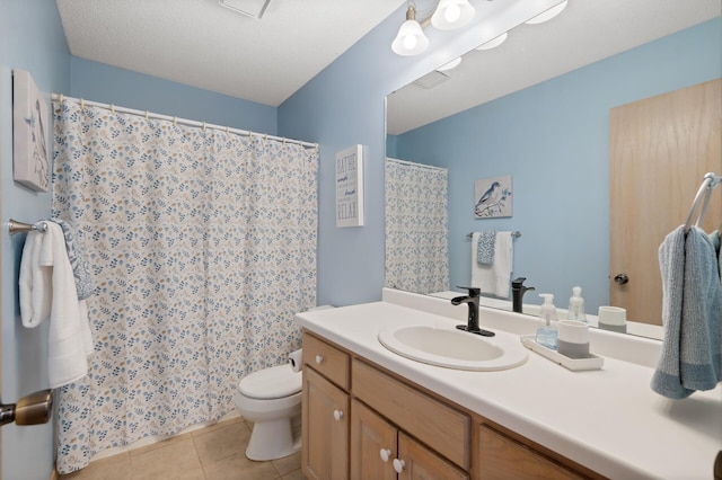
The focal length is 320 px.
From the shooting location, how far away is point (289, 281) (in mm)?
2340

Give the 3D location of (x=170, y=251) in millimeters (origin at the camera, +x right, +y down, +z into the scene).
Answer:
(-1142, 71, 1909)

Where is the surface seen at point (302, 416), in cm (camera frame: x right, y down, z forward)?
(-27, 83, 149)

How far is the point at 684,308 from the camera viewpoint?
26.0 inches

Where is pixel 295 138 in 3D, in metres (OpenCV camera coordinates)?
(-0.58, -0.89, 2.77)

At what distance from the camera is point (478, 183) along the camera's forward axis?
140cm

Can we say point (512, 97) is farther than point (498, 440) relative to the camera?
Yes

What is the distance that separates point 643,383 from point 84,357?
1.84 metres

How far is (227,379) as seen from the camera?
2.12 meters

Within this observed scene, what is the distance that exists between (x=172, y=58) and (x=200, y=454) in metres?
2.54

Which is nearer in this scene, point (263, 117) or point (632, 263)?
point (632, 263)

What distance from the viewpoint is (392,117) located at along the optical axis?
5.84ft

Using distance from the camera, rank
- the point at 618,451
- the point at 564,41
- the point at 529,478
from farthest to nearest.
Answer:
the point at 564,41 → the point at 529,478 → the point at 618,451

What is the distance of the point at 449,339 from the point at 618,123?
93 cm

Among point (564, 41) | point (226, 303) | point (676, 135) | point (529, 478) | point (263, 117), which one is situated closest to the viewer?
point (529, 478)

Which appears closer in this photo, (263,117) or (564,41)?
(564,41)

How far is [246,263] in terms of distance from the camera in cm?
218

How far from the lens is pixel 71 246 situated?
126 cm

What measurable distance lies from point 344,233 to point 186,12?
60.5 inches

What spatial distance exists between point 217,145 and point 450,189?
1505mm

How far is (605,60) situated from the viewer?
3.34 ft

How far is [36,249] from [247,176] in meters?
1.22

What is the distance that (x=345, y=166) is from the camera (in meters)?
2.09
